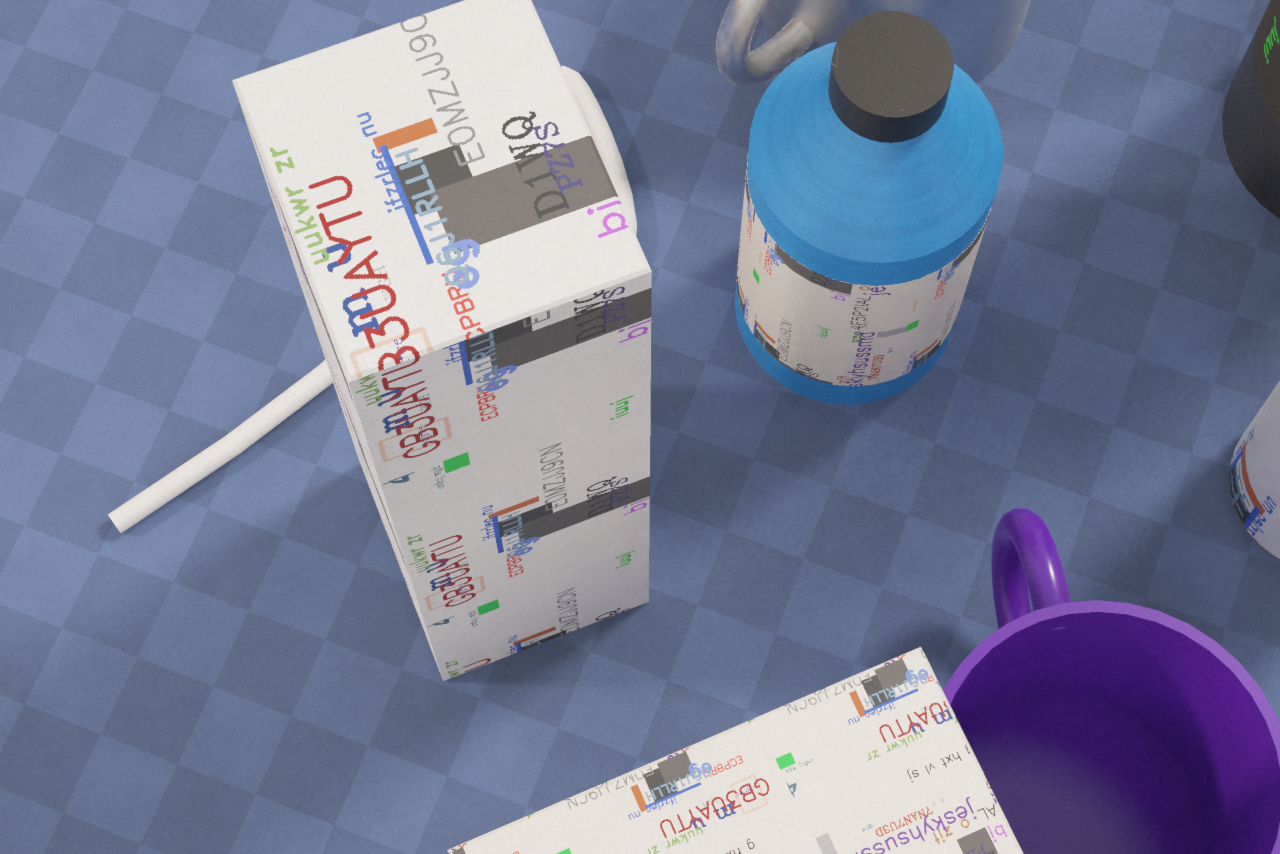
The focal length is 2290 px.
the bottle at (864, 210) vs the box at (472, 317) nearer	the box
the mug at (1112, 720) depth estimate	64.5 cm
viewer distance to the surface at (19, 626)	66.0 cm
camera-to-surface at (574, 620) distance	64.9 cm
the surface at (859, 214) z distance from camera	58.4 cm
